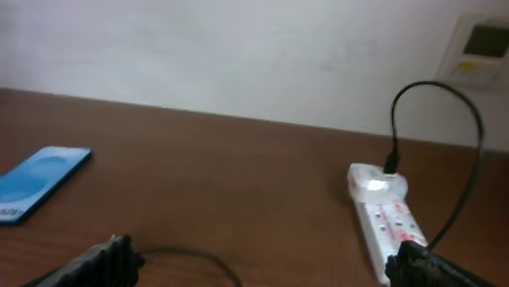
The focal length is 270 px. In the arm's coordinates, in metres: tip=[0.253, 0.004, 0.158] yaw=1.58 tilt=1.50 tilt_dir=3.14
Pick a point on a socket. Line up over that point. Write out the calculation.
Socket: at (388, 217)
Where the gripper would land: below the picture
Error right in the picture ≈ 0.163 m
Error up in the picture ≈ 0.190 m
Picture right, in the arm's axes = (cos(yaw), sin(yaw)) = (cos(1.58), sin(1.58)) = (-0.009, 1.000)
Picture up, in the arm's axes = (-sin(yaw), cos(yaw)) = (-1.000, -0.009)
Move = error right × picture right + error up × picture up = 0.163 × (-0.009, 1.000) + 0.190 × (-1.000, -0.009) = (-0.191, 0.161) m
Target = tip + move = (0.253, 0.004) + (-0.191, 0.161) = (0.062, 0.165) m
Length of the move = √((-0.191)² + 0.161²) = 0.250 m
Lined up already (within 0.02 m)? 0.250 ≥ 0.02, so no
